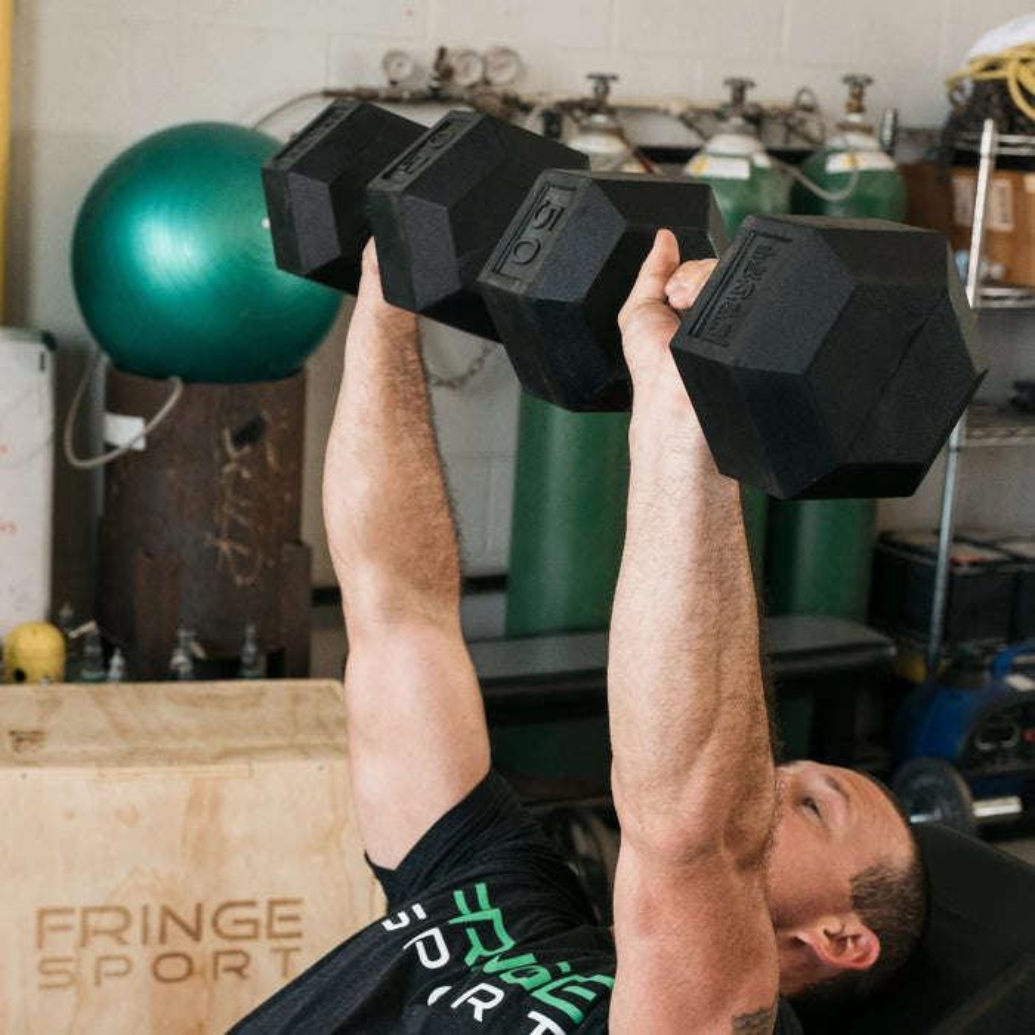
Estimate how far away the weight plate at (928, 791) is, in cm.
327.1
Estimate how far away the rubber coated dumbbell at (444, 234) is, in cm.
119.1
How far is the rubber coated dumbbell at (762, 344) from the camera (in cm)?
81.9
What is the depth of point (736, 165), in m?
3.211
